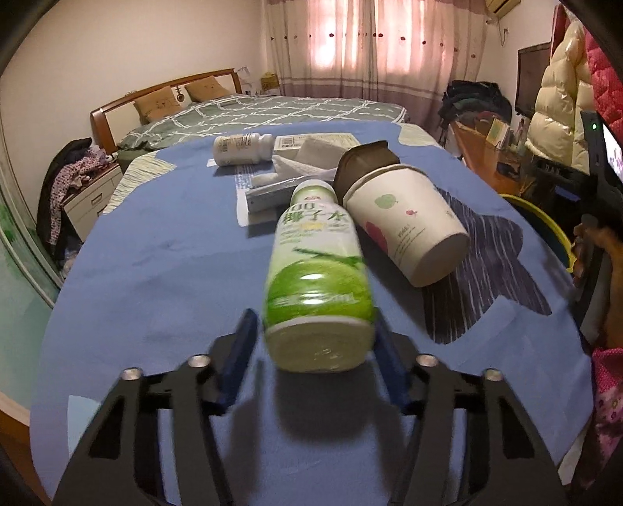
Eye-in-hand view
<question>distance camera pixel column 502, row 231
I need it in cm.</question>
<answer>21 centimeters</answer>
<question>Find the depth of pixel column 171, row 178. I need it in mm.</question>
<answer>315 millimeters</answer>
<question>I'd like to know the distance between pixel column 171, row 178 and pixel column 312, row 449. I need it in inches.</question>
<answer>15 inches</answer>
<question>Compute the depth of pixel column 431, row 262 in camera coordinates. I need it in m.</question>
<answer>0.14 meters</answer>
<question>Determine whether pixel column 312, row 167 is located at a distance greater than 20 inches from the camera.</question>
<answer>No</answer>
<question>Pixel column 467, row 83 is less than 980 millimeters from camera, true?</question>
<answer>No</answer>
